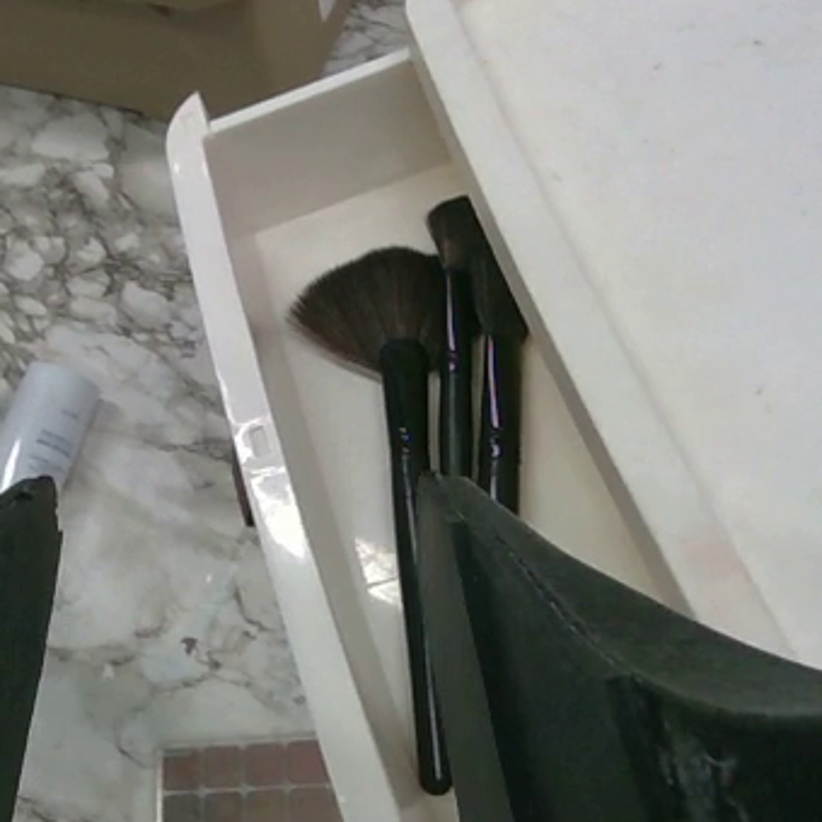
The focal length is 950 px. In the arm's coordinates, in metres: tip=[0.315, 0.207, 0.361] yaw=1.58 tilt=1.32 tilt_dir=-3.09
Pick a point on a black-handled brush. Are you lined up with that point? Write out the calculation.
Black-handled brush: at (375, 310)
Going straight down, the gripper lands at: (355, 644)
Gap right in the image: about 0.009 m
Gap up in the image: about 0.126 m
Image right, in the arm's axes = (cos(yaw), sin(yaw)) = (cos(1.58), sin(1.58)) = (-0.009, 1.000)
Image up, in the arm's axes = (-sin(yaw), cos(yaw)) = (-1.000, -0.009)
Move = gap right * image right + gap up * image up = 0.009 * (-0.009, 1.000) + 0.126 * (-1.000, -0.009) = (-0.126, 0.008) m
Goal = tip + move = (0.315, 0.207) + (-0.126, 0.008) = (0.189, 0.215) m
Distance to move = sqrt((-0.126)^2 + 0.008^2) = 0.126 m
Lined up (within 0.02 m)? 0.126 >= 0.02, so no
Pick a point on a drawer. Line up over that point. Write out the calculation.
Drawer: at (322, 175)
Going straight down, the gripper lands at: (355, 644)
Gap right in the image: about -0.007 m
Gap up in the image: about 0.181 m
Image right, in the arm's axes = (cos(yaw), sin(yaw)) = (cos(1.58), sin(1.58)) = (-0.009, 1.000)
Image up, in the arm's axes = (-sin(yaw), cos(yaw)) = (-1.000, -0.009)
Move = gap right * image right + gap up * image up = -0.007 * (-0.009, 1.000) + 0.181 * (-1.000, -0.009) = (-0.181, -0.009) m
Goal = tip + move = (0.315, 0.207) + (-0.181, -0.009) = (0.134, 0.198) m
Distance to move = sqrt((-0.181)^2 + (-0.009)^2) = 0.181 m
Lined up before the move (within 0.02 m)? 0.181 >= 0.02, so no
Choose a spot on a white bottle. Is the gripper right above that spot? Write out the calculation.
White bottle: at (54, 407)
Going straight down, the gripper lands at: (355, 644)
Gap right in the image: about -0.181 m
Gap up in the image: about 0.165 m
Image right, in the arm's axes = (cos(yaw), sin(yaw)) = (cos(1.58), sin(1.58)) = (-0.009, 1.000)
Image up, in the arm's axes = (-sin(yaw), cos(yaw)) = (-1.000, -0.009)
Move = gap right * image right + gap up * image up = -0.181 * (-0.009, 1.000) + 0.165 * (-1.000, -0.009) = (-0.163, -0.182) m
Goal = tip + move = (0.315, 0.207) + (-0.163, -0.182) = (0.152, 0.025) m
Distance to move = sqrt((-0.163)^2 + (-0.182)^2) = 0.244 m
Lined up (within 0.02 m)? 0.244 >= 0.02, so no
